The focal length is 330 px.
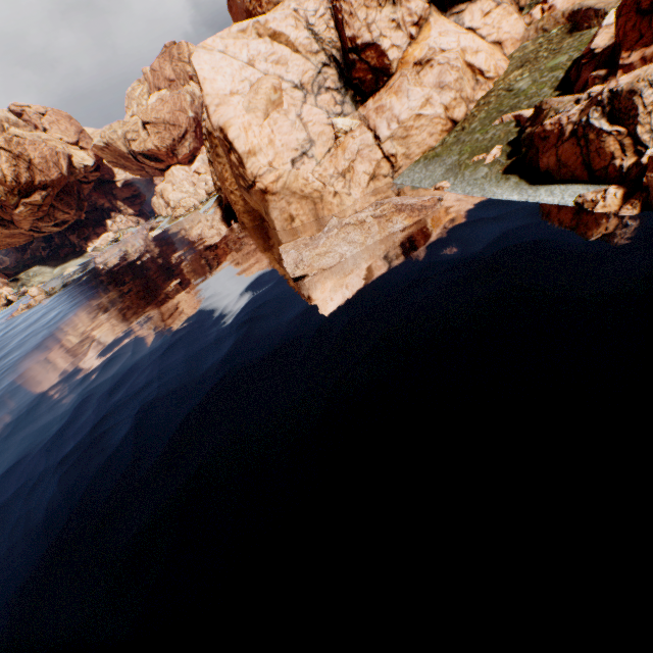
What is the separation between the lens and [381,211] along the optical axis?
2414 cm

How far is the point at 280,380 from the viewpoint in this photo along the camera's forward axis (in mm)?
16047

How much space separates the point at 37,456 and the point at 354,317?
20951 mm

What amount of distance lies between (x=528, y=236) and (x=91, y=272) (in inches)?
3432

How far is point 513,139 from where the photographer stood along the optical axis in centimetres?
2422

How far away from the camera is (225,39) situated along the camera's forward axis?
123 feet

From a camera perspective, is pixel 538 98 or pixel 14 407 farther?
pixel 14 407

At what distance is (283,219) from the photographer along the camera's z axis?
120ft

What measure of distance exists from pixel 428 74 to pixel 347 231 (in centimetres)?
2299

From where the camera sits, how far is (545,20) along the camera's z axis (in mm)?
33094

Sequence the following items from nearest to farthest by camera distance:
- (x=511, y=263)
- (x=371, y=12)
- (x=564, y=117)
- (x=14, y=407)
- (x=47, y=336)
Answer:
1. (x=511, y=263)
2. (x=564, y=117)
3. (x=14, y=407)
4. (x=371, y=12)
5. (x=47, y=336)

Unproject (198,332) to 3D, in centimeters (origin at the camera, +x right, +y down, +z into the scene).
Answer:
(-963, 42, 2455)

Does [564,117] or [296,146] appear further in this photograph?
[296,146]

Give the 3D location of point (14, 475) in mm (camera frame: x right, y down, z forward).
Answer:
(-18288, 8770, 19156)

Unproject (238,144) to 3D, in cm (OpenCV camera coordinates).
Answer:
(-960, -1980, 3550)

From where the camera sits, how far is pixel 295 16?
125 ft

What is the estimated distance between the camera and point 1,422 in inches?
1038

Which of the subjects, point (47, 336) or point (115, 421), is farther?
point (47, 336)

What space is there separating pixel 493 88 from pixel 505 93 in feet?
10.9

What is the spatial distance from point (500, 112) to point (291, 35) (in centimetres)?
2661

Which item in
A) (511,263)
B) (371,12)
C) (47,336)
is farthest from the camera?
(47,336)

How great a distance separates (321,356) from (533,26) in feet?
142

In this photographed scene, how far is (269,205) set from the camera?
120 ft
